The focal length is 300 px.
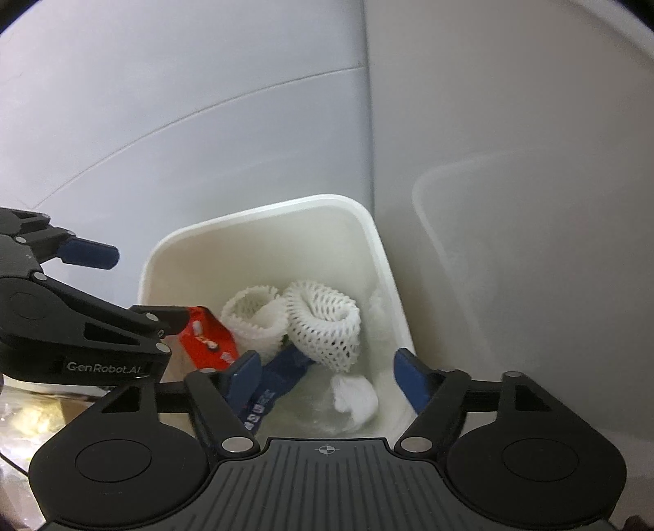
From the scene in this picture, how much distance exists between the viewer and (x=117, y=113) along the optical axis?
0.471 ft

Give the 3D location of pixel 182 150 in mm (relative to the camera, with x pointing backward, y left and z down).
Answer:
(-194, 111, -99)

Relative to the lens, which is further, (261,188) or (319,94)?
(261,188)

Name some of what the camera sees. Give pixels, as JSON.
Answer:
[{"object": "dark blue packet", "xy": [278, 380]}]

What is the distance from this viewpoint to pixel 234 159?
0.217 meters

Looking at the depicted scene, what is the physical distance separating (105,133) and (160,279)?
0.136 metres

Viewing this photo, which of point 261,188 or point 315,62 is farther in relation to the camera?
point 261,188

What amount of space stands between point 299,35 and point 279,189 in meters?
0.141

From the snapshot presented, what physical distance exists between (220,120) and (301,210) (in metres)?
0.097

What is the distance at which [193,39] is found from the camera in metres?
0.119

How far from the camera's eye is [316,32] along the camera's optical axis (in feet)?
0.447

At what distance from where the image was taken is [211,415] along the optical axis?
65mm

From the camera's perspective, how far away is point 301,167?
24.1 centimetres

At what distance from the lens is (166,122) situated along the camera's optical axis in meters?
0.167

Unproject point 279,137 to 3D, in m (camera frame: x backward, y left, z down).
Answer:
(-0.207, 0.038, -0.109)

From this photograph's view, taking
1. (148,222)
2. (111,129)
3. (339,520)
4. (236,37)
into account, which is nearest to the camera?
(339,520)

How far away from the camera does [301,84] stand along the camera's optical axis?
0.170 meters

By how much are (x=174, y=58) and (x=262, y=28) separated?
0.180ft
